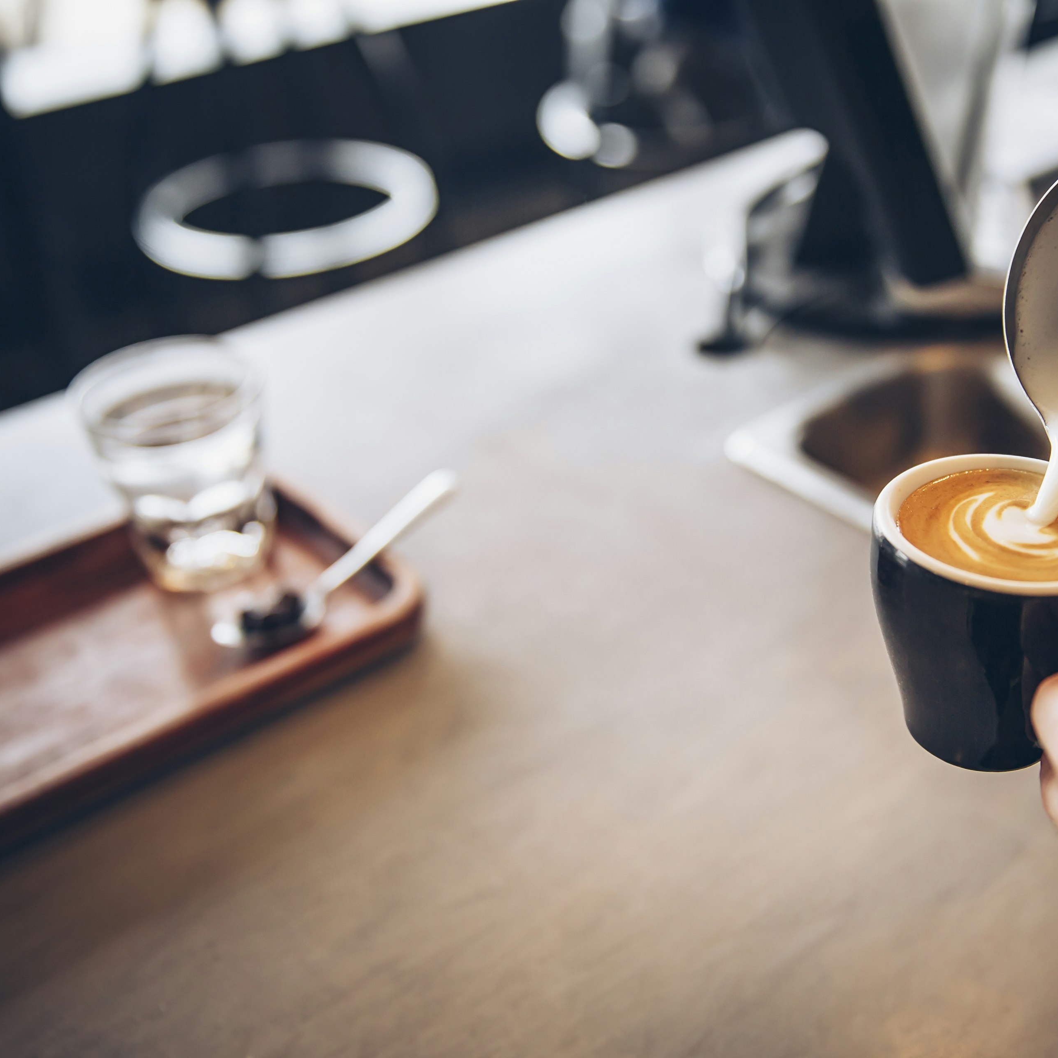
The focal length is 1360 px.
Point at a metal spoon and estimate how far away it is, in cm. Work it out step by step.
Pixel: (332, 577)
Opposite edges: (221, 644), (456, 476)
Span in pixels = sqrt((456 - 221)**2 + (644 - 476)**2) = 289 px
Real span ~ 10.9 cm
Distance = focal length * real span / span in pixels = 1360 * 10.9 / 289 = 51.3 cm
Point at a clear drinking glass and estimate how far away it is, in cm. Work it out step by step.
Pixel: (183, 456)
Opposite edges: (145, 344), (224, 586)
Span in pixels = sqrt((224 - 145)**2 + (586 - 344)**2) = 255 px
Real span ~ 10.0 cm
Distance = focal length * real span / span in pixels = 1360 * 10.0 / 255 = 53.3 cm
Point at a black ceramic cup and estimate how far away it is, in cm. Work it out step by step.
Pixel: (986, 627)
Opposite edges: (942, 757), (1043, 462)
Span in pixels = sqrt((1043 - 942)**2 + (757 - 462)**2) = 312 px
Real span ~ 7.7 cm
Distance = focal length * real span / span in pixels = 1360 * 7.7 / 312 = 33.6 cm
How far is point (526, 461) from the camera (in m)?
0.615
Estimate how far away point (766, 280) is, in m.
0.739
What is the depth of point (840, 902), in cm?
41.8
